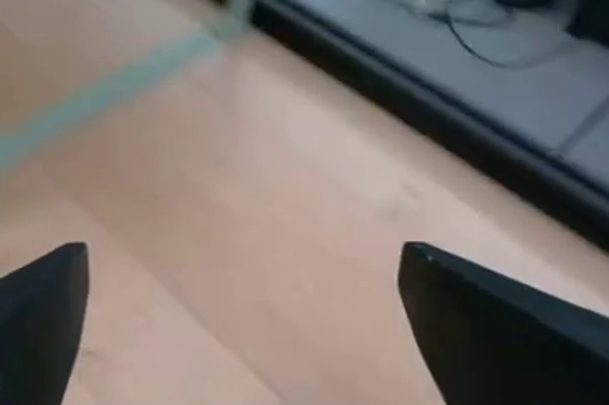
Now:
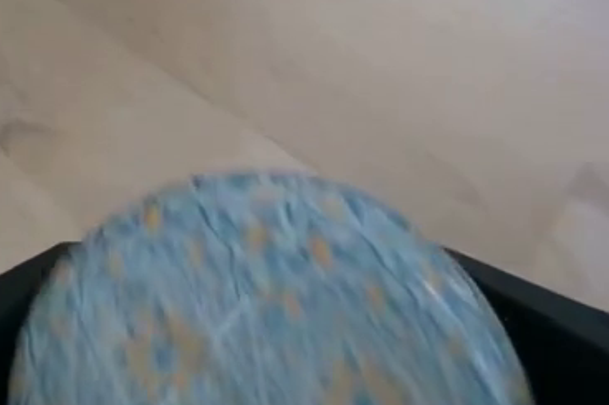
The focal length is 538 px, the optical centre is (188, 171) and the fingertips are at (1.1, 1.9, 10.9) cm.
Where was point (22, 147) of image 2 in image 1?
[88, 373]
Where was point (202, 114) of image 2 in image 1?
[212, 350]
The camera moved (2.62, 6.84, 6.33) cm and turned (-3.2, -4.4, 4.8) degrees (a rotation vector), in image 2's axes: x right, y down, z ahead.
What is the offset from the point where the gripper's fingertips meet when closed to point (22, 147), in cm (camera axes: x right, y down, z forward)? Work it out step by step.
In image 1: (88, 373)
Lens distortion: small
Without the rotation = (88, 373) rotated by (3.2, 4.4, -4.8) degrees = (147, 343)
Parallax in y = 343 − 147 = 196 px
Pixels from centre = 343 − 171 = 172 px
Depth = (focal length × move down − pixels from centre × move ahead) / parallax = (538 × 6.84 − 172 × 6.33) / 196 = (3679.92 − 1088.76) / 196 = 2591.16 / 196 = 13.2 cm
Right of the camera = (x − centre x) × depth / focal length = (22 − 188) × 13.2 / 538 = -4.1 cm
Down from the camera = (y − centre y) × depth / focal length = (147 − 171) × 13.2 / 538 = -0.6 cm
Offset = (right, down, depth) − fingertips = (-4.1, -0.6, 13.2) − (1.1, 1.9, 10.9) = (-5.2, -2.5, 2.3) cm
Between the fingers? no
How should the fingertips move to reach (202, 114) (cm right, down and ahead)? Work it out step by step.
In image 1: (212, 350)
Lens distortion: small
Without the rotation = (212, 350) rotated by (3.2, 4.4, -4.8) degrees = (266, 314)
Parallax in y = 314 − 114 = 200 px
Pixels from centre = 314 − 171 = 143 px
Depth = (focal length × move down − pixels from centre × move ahead) / parallax = (538 × 6.84 − 143 × 6.33) / 200 = (3679.92 − 905.19) / 200 = 2774.73 / 200 = 13.9 cm
Right of the camera = (x − centre x) × depth / focal length = (202 − 188) × 13.9 / 538 = 0.4 cm
Down from the camera = (y − centre y) × depth / focal length = (114 − 171) × 13.9 / 538 = -1.5 cm
Offset = (right, down, depth) − fingertips = (0.4, -1.5, 13.9) − (1.1, 1.9, 10.9) = (-0.7, -3.4, 3.0) cm
Between the fingers? no
